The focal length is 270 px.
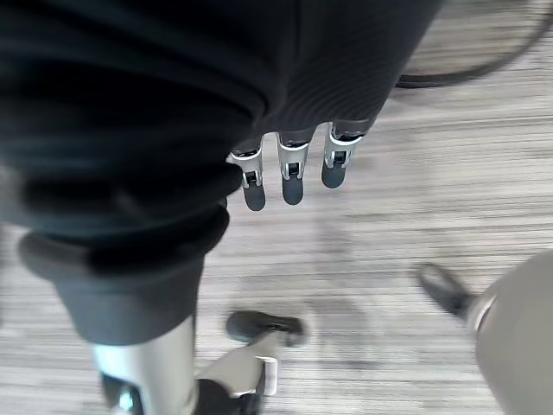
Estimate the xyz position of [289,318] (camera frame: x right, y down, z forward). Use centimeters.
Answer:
(5.8, 21.5, 60.0)

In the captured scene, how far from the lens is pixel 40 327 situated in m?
0.648

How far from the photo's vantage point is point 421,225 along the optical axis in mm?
579

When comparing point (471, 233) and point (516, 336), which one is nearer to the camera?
point (516, 336)

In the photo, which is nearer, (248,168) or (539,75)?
(248,168)

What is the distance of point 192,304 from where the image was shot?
92 millimetres

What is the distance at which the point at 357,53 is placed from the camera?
0.065m

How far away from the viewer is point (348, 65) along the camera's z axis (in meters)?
0.068

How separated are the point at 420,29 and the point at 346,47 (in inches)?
1.01

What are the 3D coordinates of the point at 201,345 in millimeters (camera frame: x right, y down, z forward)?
(-140, 282, 620)

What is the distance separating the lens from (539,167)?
556 millimetres

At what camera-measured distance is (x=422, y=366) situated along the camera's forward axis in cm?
58.9

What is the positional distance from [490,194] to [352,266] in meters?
0.318

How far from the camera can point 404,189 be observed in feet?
1.896

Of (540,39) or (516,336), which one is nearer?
(516,336)

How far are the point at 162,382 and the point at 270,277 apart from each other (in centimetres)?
49.6

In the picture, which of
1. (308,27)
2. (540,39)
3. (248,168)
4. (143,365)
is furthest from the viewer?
(540,39)

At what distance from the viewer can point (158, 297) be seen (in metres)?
0.069

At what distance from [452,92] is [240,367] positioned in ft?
2.144

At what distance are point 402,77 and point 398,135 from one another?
0.116 metres

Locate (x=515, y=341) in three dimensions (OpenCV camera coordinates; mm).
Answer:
(129, 62, 138)

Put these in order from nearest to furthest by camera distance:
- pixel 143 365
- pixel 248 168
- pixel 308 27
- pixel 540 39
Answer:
pixel 308 27 → pixel 143 365 → pixel 248 168 → pixel 540 39

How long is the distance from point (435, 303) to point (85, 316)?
0.677 m
